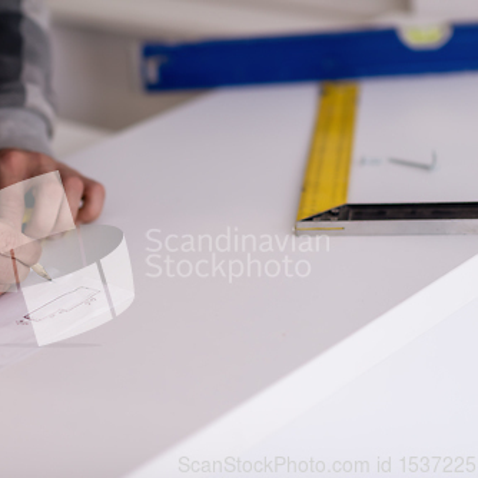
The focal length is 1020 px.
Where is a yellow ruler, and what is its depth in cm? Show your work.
Position in the image: (331, 150)
Edges: (316, 213), (344, 83)
Span in pixels = sqrt((344 - 316)**2 + (213 - 83)**2) = 133 px
Physical span ~ 15.6 cm
Distance = focal length * physical span / span in pixels = 1020 * 15.6 / 133 = 119.6 cm
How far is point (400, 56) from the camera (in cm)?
149.3
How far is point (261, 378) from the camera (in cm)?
75.7
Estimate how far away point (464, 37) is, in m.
1.44
